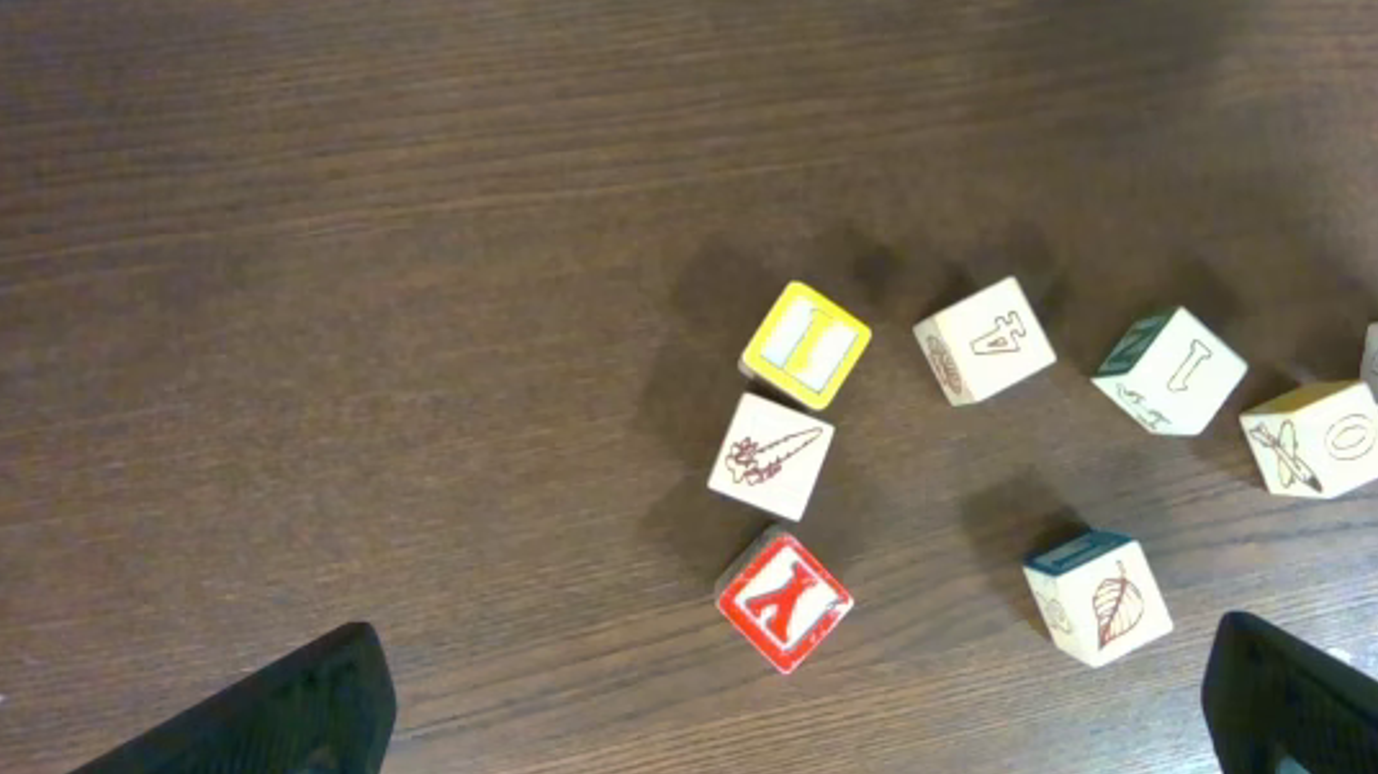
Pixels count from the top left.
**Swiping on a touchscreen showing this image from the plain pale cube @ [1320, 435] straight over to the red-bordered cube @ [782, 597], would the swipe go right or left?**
left

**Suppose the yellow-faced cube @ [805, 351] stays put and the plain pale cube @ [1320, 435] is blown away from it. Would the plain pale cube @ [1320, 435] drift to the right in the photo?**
yes

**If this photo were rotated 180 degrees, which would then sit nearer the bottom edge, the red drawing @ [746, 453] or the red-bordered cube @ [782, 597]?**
the red drawing

